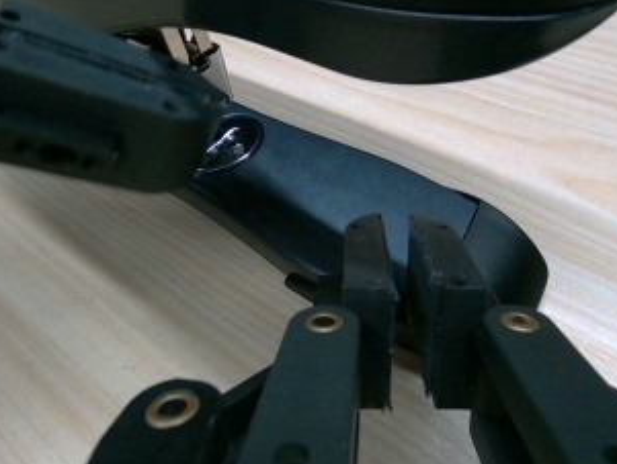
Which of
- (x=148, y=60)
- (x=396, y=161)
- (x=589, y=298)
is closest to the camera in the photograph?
(x=148, y=60)

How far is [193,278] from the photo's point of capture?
0.453 feet

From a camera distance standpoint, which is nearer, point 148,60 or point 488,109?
point 148,60

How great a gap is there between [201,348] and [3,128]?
7.0 cm

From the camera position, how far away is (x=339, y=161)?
0.14 m

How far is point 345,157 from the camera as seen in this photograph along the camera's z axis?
140mm

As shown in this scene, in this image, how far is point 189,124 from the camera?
0.280ft

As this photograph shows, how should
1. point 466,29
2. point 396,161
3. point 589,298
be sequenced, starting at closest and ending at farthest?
point 466,29 → point 589,298 → point 396,161

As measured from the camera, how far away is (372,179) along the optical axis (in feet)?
0.44

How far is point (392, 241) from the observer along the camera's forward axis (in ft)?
0.35

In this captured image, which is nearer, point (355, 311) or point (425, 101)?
point (355, 311)

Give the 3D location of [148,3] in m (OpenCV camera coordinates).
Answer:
(-0.032, -0.047, 0.093)

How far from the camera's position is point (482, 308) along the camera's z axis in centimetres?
6.8

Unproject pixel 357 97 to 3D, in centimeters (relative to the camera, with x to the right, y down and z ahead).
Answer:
(2.1, -5.6, 18.4)

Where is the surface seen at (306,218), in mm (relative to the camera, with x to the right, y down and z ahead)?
(0, -4, 128)

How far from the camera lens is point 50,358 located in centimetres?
12.8

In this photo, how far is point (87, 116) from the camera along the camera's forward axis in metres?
0.08

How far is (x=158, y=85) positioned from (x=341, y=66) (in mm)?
35

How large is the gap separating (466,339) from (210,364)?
7.4 centimetres

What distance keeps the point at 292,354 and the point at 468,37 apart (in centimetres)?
5.6

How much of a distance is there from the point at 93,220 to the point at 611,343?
16.3 cm

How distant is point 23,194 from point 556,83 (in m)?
0.21

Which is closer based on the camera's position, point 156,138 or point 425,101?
point 156,138
